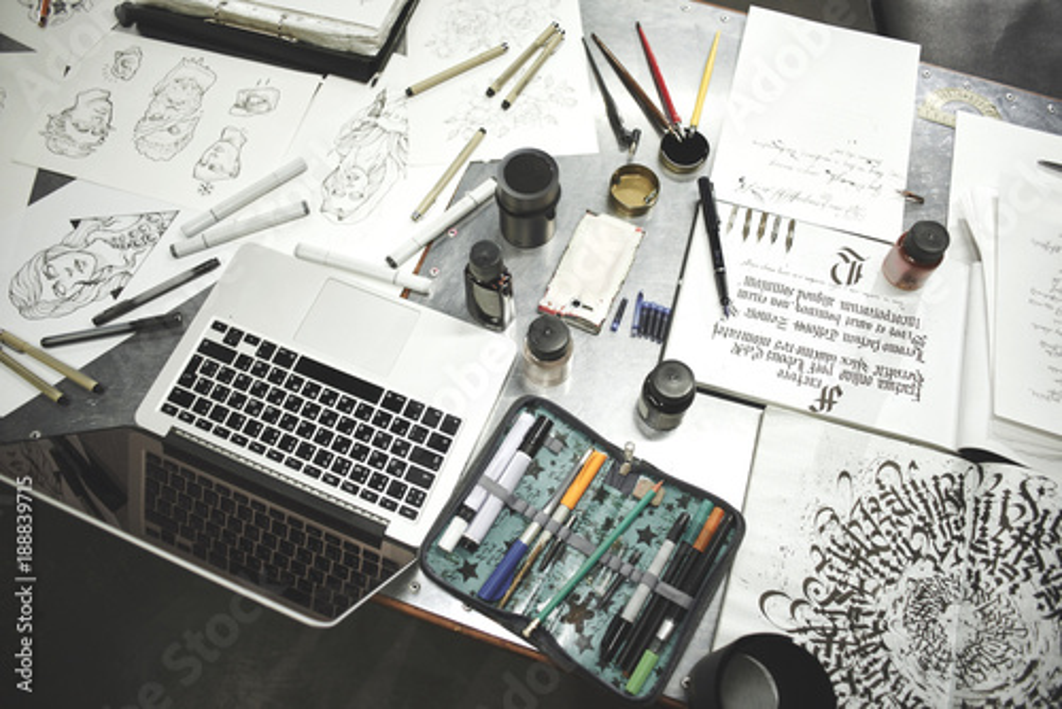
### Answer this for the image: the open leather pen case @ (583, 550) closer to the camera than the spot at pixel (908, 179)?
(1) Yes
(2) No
1

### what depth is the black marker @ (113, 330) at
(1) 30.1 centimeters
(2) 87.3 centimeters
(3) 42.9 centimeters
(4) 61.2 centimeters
2

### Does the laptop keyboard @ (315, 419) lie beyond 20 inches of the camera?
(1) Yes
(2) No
1

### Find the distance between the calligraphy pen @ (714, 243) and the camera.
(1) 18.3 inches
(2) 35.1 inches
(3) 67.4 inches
2

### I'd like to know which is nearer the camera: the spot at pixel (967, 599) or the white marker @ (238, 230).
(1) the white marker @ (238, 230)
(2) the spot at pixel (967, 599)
2

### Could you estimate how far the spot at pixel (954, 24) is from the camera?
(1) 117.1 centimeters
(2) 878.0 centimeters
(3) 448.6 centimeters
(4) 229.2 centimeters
1

